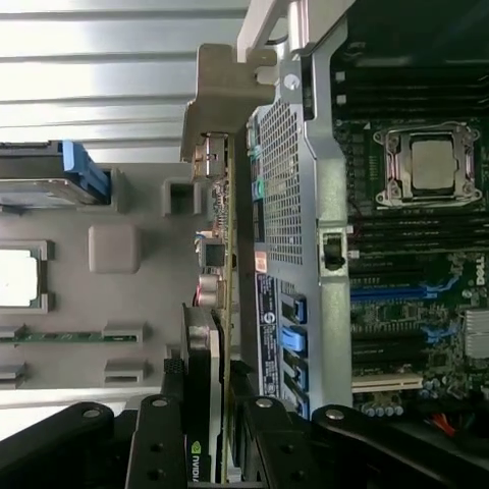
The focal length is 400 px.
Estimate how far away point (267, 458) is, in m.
0.080
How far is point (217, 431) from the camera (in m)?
0.133
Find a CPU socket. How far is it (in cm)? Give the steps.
Position in the image: (430, 165)
Endpoints: (385, 167), (472, 163)
Apparent span = sqrt((472 - 385)^2 + (167 - 163)^2) = 87 px
Actual span: about 8.3 cm
Depth = focal length * actual span / apparent span = 400 * 8.3 / 87 = 38.2 cm
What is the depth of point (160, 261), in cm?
37.6
